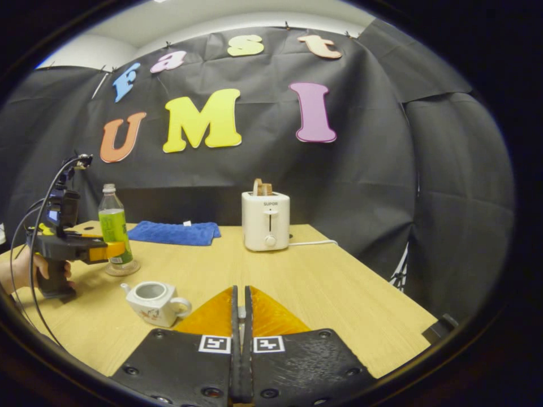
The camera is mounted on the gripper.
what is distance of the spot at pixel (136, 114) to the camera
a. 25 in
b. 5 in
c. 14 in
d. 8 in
a. 25 in
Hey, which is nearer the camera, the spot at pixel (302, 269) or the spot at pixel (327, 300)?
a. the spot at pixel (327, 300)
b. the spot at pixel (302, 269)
a. the spot at pixel (327, 300)
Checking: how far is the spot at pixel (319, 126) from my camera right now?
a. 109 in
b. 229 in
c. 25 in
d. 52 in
c. 25 in
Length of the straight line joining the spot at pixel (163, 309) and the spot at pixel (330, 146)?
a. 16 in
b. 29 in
b. 29 in
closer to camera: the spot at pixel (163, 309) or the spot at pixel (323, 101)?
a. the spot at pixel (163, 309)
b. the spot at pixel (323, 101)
a. the spot at pixel (163, 309)
